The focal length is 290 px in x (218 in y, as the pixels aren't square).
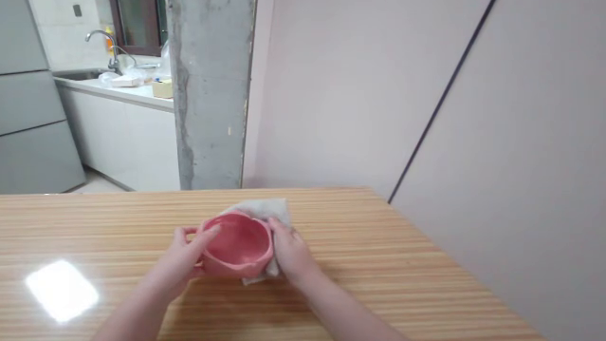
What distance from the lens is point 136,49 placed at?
1.665 meters

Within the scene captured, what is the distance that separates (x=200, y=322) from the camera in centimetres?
35.2

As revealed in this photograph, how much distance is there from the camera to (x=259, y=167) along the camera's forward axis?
0.874 meters

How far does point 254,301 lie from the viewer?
401 mm

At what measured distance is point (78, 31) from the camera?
1.612 m

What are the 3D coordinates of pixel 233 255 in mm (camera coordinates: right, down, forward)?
(-97, 162, 424)

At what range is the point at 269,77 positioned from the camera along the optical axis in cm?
70.0

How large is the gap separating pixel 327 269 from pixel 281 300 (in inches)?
3.95

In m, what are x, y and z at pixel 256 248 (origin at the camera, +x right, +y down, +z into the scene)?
(-0.067, 0.147, 0.435)

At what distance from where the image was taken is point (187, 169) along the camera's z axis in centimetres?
94.8

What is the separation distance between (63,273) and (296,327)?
367 millimetres

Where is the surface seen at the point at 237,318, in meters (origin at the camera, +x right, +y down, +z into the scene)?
(-0.080, 0.239, 0.370)

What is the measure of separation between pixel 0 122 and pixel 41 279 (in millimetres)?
1225

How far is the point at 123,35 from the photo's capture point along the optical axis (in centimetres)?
165.7

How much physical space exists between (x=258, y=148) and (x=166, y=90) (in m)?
0.508

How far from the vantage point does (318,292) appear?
1.176 feet

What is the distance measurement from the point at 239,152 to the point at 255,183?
168 millimetres
